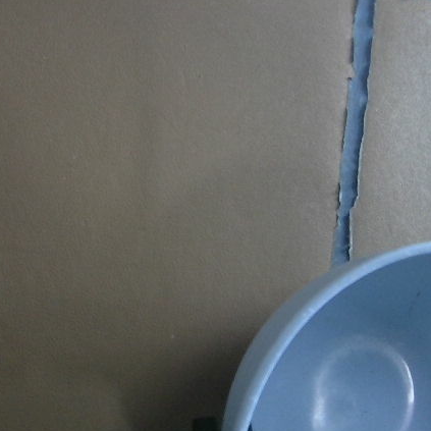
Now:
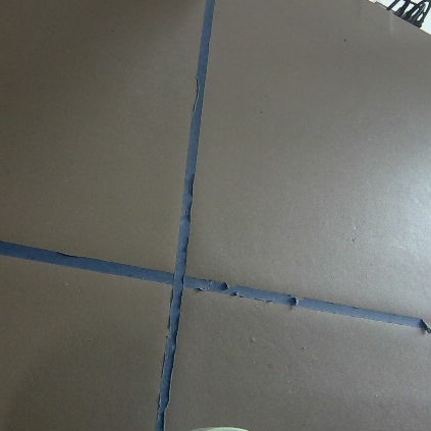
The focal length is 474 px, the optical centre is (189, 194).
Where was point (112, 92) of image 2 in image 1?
out of view
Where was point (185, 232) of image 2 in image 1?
out of view
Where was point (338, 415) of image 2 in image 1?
out of view
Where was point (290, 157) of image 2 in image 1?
out of view
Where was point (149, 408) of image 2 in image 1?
[320, 208]
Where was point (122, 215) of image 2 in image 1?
out of view
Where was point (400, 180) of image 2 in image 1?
out of view
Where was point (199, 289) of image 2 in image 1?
out of view
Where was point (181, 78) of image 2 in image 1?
out of view
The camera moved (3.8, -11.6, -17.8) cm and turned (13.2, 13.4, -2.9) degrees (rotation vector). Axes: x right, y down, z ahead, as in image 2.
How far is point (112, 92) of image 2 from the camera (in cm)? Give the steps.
Match in image 1: out of view, so can't triangulate
Depth by eye ≈ 42.0 cm
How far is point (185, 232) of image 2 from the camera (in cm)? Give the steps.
Match in image 1: out of view, so can't triangulate
Depth by eye ≈ 42.2 cm
